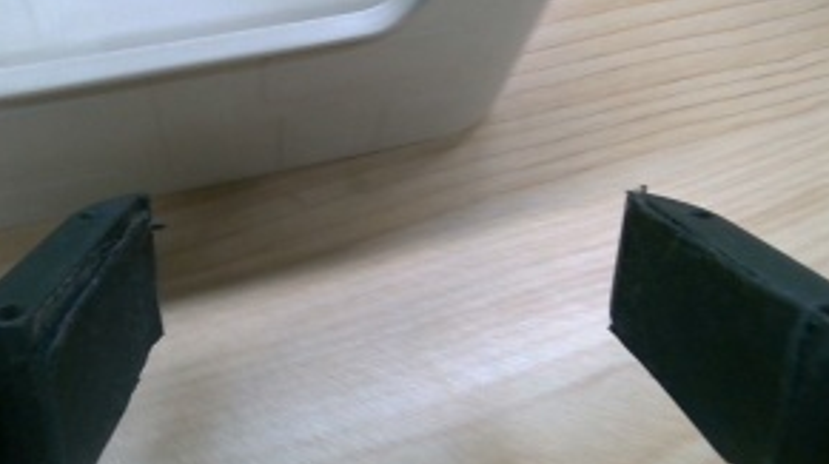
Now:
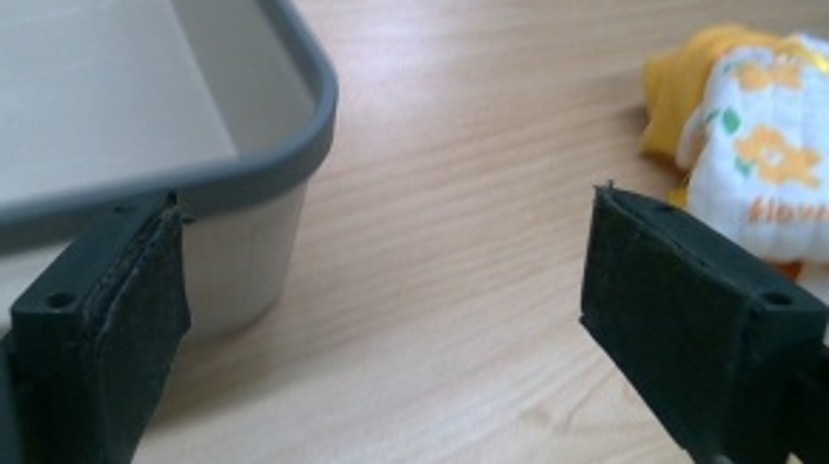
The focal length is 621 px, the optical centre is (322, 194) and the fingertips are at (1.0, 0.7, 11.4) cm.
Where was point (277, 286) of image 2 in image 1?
[491, 96]
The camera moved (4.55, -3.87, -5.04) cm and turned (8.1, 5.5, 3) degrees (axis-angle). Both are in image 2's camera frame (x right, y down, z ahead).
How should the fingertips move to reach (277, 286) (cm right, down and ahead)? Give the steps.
In image 1: (491, 96)
Lens distortion: small
With the camera's turn undone = (491, 96) rotated by (-8.1, -5.5, -3) degrees = (424, 179)
Shift in x = 424 - 277 = 147 px
Pixels from centre = 424 - 322 = 102 px
Depth = (focal length * move right - pixels from centre * move ahead) / shift = (621 * 4.55 - 102 * (-5.04)) / 147 = (2825.55 - (-514.08)) / 147 = 3339.63 / 147 = 22.7 cm
Right of the camera = (x - centre x) * depth / focal length = (277 - 322) * 22.7 / 621 = -1.6 cm
Down from the camera = (y - centre y) * depth / focal length = (286 - 194) * 22.7 / 621 = 3.4 cm
Offset = (right, down, depth) - fingertips = (-1.6, 3.4, 22.7) - (1.0, 0.7, 11.4) = (-2.6, 2.7, 11.3) cm
Would the fingertips close on that exact spot? no
